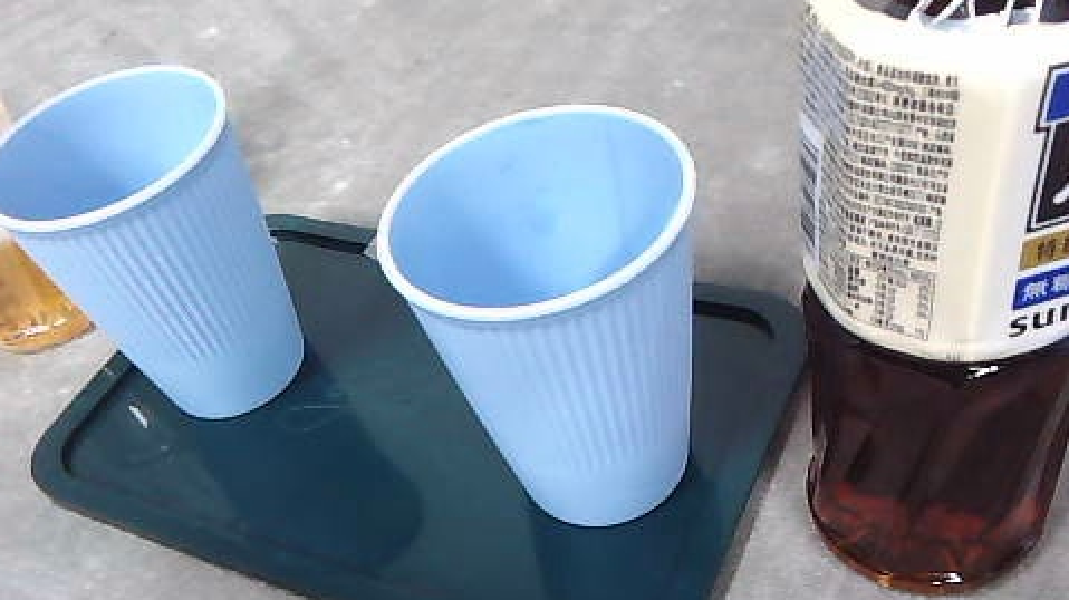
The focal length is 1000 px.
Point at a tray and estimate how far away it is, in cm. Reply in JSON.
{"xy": [358, 494], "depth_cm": 34.7}
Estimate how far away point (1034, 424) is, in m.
0.230
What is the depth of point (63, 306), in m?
0.428
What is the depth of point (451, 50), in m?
0.523
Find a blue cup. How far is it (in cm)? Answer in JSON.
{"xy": [150, 262], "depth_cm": 31.5}
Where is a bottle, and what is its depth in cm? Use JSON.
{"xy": [983, 32], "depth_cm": 16.0}
